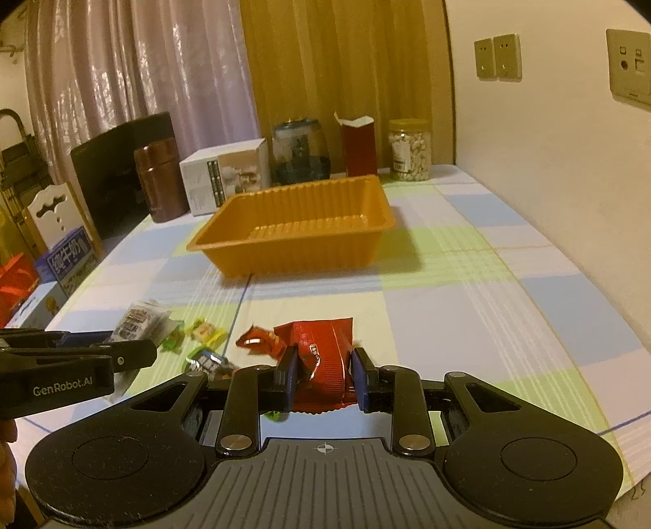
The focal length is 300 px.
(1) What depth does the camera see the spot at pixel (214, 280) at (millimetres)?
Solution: 426
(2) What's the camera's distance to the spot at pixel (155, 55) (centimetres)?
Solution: 114.0
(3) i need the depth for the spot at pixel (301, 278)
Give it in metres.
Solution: 0.397
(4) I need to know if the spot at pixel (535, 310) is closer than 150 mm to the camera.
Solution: no
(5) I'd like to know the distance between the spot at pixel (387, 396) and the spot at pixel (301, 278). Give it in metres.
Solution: 0.313
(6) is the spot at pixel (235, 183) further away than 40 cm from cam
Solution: yes
